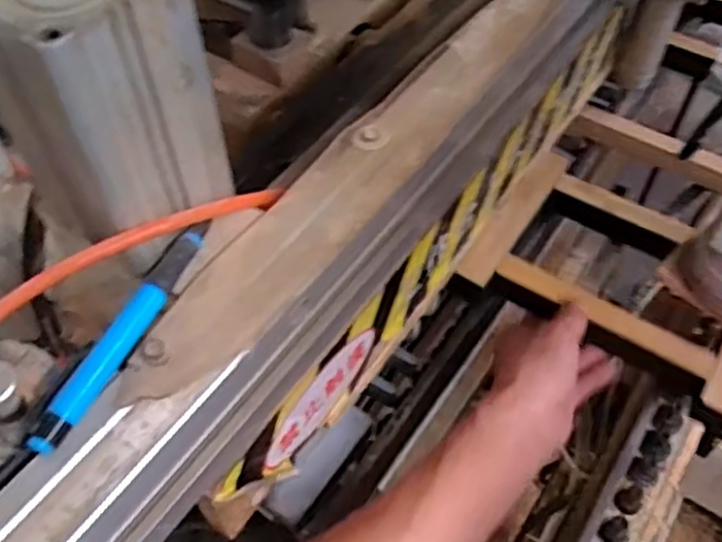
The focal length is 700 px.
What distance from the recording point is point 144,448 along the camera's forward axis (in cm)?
27.7

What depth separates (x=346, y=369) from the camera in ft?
1.426

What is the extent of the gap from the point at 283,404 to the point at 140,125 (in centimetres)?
17.2

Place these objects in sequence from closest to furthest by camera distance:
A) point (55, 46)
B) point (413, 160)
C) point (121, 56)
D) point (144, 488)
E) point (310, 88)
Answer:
point (55, 46)
point (121, 56)
point (144, 488)
point (413, 160)
point (310, 88)

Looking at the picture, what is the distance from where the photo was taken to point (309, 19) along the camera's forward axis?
0.763 metres

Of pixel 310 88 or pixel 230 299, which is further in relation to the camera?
pixel 310 88

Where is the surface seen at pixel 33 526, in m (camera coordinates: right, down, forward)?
(-0.120, 0.093, 0.254)

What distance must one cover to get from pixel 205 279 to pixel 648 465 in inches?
19.28

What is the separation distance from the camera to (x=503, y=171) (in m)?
0.536

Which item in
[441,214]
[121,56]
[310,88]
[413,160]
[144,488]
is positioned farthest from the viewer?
[310,88]

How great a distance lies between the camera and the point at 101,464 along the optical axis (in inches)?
10.62

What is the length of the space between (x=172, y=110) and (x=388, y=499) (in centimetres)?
27.3

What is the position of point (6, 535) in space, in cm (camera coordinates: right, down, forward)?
(-12.8, 9.5, 25.0)

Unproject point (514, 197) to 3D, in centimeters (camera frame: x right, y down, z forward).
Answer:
(14.3, -6.9, 65.4)

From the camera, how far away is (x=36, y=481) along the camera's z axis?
259 mm

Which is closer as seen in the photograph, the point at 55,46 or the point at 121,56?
the point at 55,46

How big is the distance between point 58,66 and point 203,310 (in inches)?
4.60

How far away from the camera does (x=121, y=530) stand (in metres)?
0.286

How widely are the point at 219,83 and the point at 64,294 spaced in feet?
1.083

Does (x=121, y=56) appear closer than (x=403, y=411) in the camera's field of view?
Yes

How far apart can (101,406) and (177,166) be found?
10.4 centimetres

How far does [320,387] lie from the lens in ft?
1.344

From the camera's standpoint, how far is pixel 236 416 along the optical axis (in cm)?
33.3
